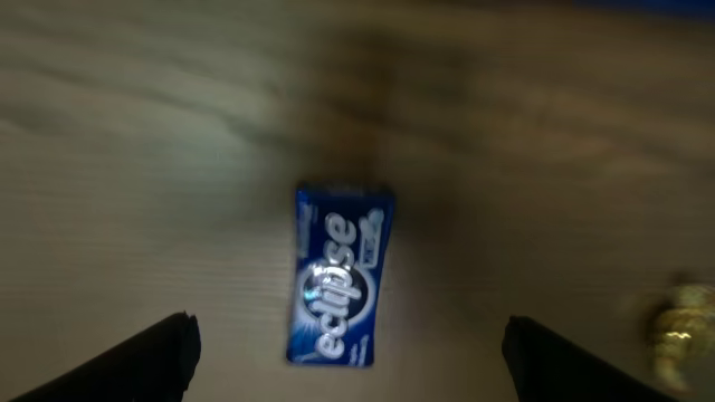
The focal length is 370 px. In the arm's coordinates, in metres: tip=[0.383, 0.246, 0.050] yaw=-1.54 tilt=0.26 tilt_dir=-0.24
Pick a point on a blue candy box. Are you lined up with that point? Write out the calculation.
Blue candy box: pixel (339, 274)
Where the gripper would land: (350, 259)
Error right in the image ≈ -0.004 m
Error up in the image ≈ -0.006 m
Image right, in the arm's axes = (cos(yaw), sin(yaw)) = (cos(-1.54), sin(-1.54)) = (0.031, -1.000)
Image up, in the arm's axes = (-sin(yaw), cos(yaw)) = (1.000, 0.031)
Move = error right · image right + error up · image up = -0.004 · (0.031, -1.000) + (-0.006) · (1.000, 0.031) = (-0.006, 0.004) m
New position = tip + move = (0.383, 0.246) + (-0.006, 0.004) = (0.377, 0.250) m
Distance to move = √((-0.006)² + 0.004²) = 0.007 m
Lined up (within 0.02 m)? 0.007 < 0.02, so yes
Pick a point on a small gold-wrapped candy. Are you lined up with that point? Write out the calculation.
Small gold-wrapped candy: pixel (682, 318)
Where the gripper would land: (350, 259)
Error right in the image ≈ 0.163 m
Error up in the image ≈ -0.040 m
Image right, in the arm's axes = (cos(yaw), sin(yaw)) = (cos(-1.54), sin(-1.54)) = (0.031, -1.000)
Image up, in the arm's axes = (-sin(yaw), cos(yaw)) = (1.000, 0.031)
Move = error right · image right + error up · image up = 0.163 · (0.031, -1.000) + (-0.040) · (1.000, 0.031) = (-0.035, -0.164) m
New position = tip + move = (0.383, 0.246) + (-0.035, -0.164) = (0.348, 0.082) m
Distance to move = √((-0.035)² + (-0.164)²) = 0.168 m
Lined up (within 0.02 m)? 0.168 ≥ 0.02, so no
